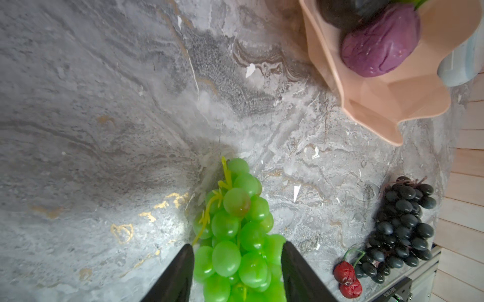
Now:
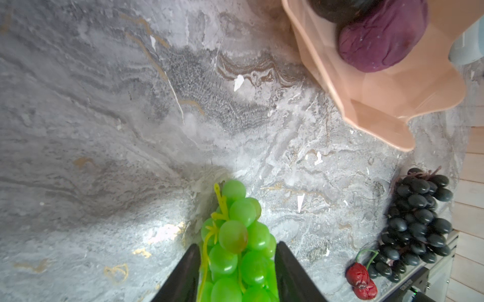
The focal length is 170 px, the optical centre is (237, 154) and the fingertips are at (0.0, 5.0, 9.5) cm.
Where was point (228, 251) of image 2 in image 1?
[231, 214]
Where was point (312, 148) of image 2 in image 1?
[311, 142]
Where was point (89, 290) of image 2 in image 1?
[94, 244]
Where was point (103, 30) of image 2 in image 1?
[137, 4]
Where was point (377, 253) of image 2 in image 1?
[364, 253]
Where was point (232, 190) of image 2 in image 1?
[236, 166]
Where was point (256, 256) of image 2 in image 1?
[255, 226]
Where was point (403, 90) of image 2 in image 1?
[396, 99]
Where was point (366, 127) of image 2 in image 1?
[362, 121]
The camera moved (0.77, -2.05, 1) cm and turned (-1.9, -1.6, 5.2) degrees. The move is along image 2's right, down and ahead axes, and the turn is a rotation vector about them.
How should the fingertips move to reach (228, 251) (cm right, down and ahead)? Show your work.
In image 1: (231, 214)
Lens distortion: small
With the camera's turn undone = (231, 214) rotated by (1.9, 1.6, -5.2) degrees = (241, 208)
Shift in y = 208 - 251 = -43 px
Pixels from centre = 208 - 154 = 54 px
Depth = (focal length * move down - pixels from centre * move ahead) / shift = (170 * (-2.05) - 54 * 1) / (-43) = (-348.5 - 54) / (-43) = -402.5 / (-43) = 9.4 cm
Right of the camera: about -0.5 cm
Down from the camera: about 5.0 cm
Offset = (right, down, depth) - fingertips = (-0.5, 5.0, 9.4) - (0.0, 5.0, 9.5) = (-0.5, 0.0, -0.1) cm
Between the fingers? yes
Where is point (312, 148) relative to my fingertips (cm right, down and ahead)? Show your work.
In image 1: (311, 142)
Lens distortion: small
With the camera's turn undone = (311, 142) rotated by (1.9, 1.6, -5.2) degrees = (315, 129)
Shift in y = 129 - 148 = -19 px
Pixels from centre = 129 - 154 = -25 px
Depth = (focal length * move down - pixels from centre * move ahead) / shift = (170 * (-2.05) - (-25) * 1) / (-19) = (-348.5 - (-25)) / (-19) = -323.5 / (-19) = 17.0 cm
Right of the camera = (x - centre x) * depth / focal length = (312 - 237) * 17.0 / 170 = 7.5 cm
Down from the camera = (y - centre y) * depth / focal length = (148 - 154) * 17.0 / 170 = -0.6 cm
Offset = (right, down, depth) - fingertips = (7.5, -0.6, 17.0) - (0.0, 5.0, 9.5) = (7.5, -5.6, 7.5) cm
Between the fingers? no
